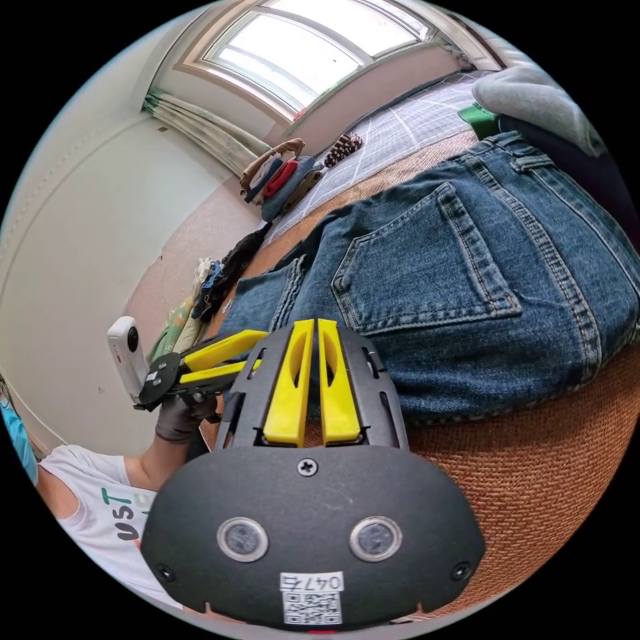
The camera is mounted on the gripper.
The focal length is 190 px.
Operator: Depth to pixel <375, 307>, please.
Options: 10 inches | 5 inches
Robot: 10 inches
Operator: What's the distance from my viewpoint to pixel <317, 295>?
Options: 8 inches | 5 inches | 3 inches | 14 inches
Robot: 14 inches
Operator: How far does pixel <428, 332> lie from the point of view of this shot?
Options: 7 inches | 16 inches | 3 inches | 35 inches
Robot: 7 inches
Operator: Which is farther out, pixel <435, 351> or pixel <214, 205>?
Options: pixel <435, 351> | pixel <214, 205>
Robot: pixel <214, 205>
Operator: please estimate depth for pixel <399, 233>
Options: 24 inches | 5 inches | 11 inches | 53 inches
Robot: 11 inches
